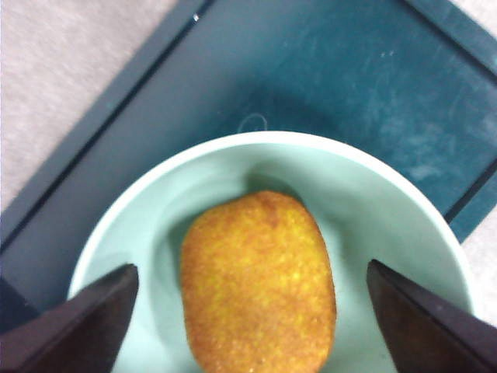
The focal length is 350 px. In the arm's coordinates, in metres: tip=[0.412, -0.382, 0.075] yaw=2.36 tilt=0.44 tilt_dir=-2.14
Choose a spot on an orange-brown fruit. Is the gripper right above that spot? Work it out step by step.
Orange-brown fruit: pixel (259, 283)
Going straight down, the gripper lands at: (257, 271)
Error right in the picture ~ 0.001 m
Error up in the picture ~ -0.003 m
Picture right, in the arm's axes = (cos(yaw), sin(yaw)) = (cos(2.36), sin(2.36)) = (-0.710, 0.704)
Picture up, in the arm's axes = (-sin(yaw), cos(yaw)) = (-0.704, -0.710)
Move = error right * picture right + error up * picture up = 0.001 * (-0.710, 0.704) + (-0.003) * (-0.704, -0.710) = (0.001, 0.003) m
New position = tip + move = (0.412, -0.382) + (0.001, 0.003) = (0.413, -0.379) m
Length of the move = sqrt(0.001**2 + 0.003**2) = 0.003 m
Lined up (within 0.02 m)? 0.003 < 0.02, so yes
